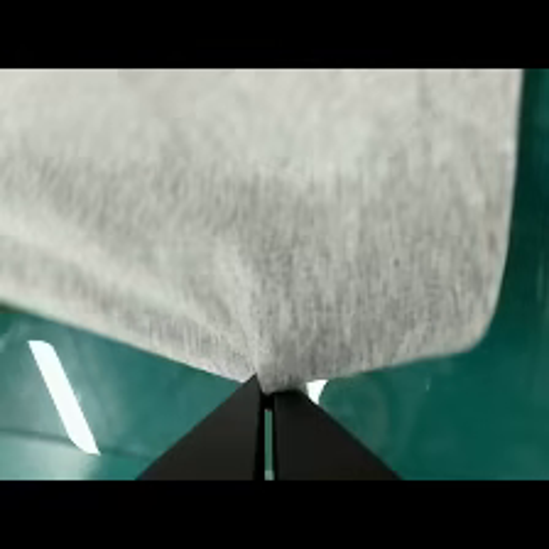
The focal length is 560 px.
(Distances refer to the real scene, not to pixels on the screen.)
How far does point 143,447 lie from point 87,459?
0.042m

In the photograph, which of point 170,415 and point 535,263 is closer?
point 535,263

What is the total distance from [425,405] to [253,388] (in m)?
0.082

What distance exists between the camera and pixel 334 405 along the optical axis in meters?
0.217

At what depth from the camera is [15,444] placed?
1.011 feet

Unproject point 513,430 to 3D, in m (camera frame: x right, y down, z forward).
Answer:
(0.096, 0.044, 0.196)

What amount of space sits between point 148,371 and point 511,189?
0.157 meters

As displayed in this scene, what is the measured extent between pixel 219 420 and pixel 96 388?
0.145 m

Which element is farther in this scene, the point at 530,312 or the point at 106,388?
the point at 106,388

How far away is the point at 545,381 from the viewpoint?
0.181 metres

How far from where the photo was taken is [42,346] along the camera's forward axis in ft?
0.864

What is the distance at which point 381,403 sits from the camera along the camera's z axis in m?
0.210

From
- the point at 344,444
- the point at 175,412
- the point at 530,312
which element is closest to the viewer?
the point at 344,444

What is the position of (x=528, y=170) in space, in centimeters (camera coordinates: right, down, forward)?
(7.8, -3.6, 15.2)

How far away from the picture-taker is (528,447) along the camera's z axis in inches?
7.78

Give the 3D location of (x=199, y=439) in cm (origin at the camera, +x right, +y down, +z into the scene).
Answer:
(-0.8, 2.9, 12.1)

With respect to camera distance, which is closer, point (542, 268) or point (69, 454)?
point (542, 268)

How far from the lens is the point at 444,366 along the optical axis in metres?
0.192

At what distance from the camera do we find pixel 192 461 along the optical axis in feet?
0.364

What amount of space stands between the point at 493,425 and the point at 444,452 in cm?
2.2

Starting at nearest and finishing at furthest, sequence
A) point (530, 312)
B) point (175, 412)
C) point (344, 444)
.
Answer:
point (344, 444) < point (530, 312) < point (175, 412)

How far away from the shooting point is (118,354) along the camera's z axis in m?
0.245
